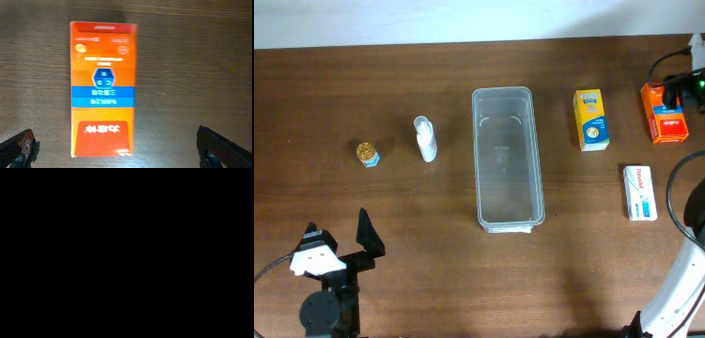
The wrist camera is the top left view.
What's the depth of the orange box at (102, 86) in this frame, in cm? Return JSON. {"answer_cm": 16.7}
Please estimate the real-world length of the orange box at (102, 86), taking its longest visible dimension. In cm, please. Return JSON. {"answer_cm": 14.5}
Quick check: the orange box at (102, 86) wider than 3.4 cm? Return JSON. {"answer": true}
